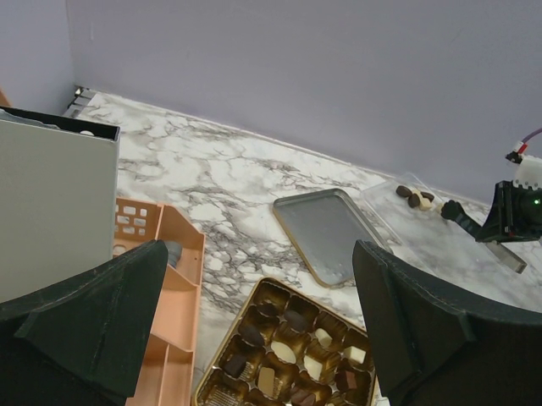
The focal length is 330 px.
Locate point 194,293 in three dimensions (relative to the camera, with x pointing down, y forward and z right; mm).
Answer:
(106, 410, -98)

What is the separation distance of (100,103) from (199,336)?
496mm

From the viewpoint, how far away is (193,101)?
2.298 ft

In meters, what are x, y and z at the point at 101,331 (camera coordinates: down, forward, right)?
(0.034, 0.091, -0.048)

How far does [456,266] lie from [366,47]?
0.47m

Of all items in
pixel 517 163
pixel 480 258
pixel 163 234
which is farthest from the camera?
pixel 480 258

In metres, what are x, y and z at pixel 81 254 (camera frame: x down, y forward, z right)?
(0.027, 0.192, -0.112)

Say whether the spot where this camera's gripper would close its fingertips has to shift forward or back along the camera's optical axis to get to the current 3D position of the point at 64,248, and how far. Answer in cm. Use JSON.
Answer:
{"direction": "forward", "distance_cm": 3.9}

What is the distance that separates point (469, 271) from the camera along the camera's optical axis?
0.67 m

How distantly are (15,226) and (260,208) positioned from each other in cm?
43.5

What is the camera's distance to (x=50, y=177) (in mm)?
166

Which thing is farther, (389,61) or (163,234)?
(389,61)

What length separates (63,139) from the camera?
6.23 inches

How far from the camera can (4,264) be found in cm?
18.8

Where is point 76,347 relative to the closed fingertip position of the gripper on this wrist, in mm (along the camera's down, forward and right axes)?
(15, -69, -41)

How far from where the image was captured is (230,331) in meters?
0.37

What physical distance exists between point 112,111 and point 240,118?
0.839 ft

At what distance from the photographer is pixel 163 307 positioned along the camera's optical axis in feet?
1.30

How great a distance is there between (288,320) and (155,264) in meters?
0.31

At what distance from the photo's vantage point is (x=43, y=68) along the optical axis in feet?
1.80

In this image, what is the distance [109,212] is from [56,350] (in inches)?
4.74

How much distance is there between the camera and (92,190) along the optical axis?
0.569 ft

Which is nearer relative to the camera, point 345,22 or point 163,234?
point 163,234

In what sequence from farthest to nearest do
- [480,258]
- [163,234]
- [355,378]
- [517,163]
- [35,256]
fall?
[480,258] > [517,163] > [163,234] > [355,378] > [35,256]

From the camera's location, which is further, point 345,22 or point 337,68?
point 337,68

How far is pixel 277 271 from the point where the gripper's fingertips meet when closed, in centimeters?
37.7

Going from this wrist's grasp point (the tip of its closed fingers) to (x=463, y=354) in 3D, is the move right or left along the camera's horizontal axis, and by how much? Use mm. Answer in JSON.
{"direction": "right", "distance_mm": 44}
